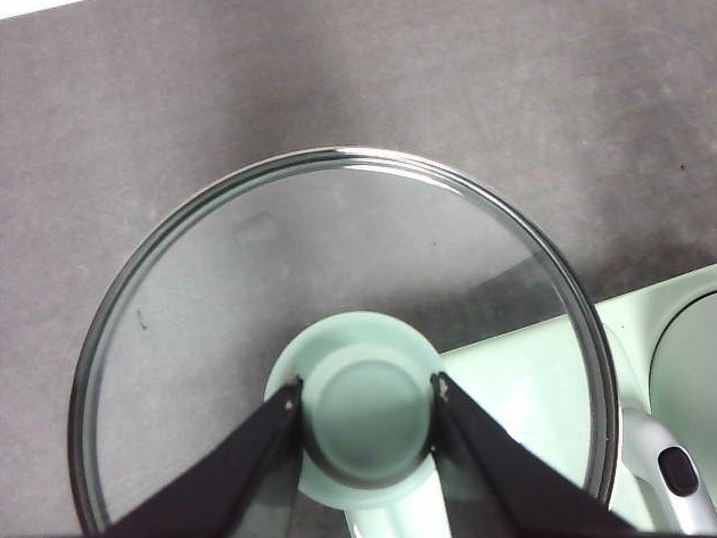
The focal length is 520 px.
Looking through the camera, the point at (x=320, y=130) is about 42.9 cm away.
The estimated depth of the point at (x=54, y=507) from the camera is 35.9 cm.
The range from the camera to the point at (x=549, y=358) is 27.9 cm.
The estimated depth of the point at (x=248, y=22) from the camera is 44.9 cm.
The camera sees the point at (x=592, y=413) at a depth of 15.5 cm.
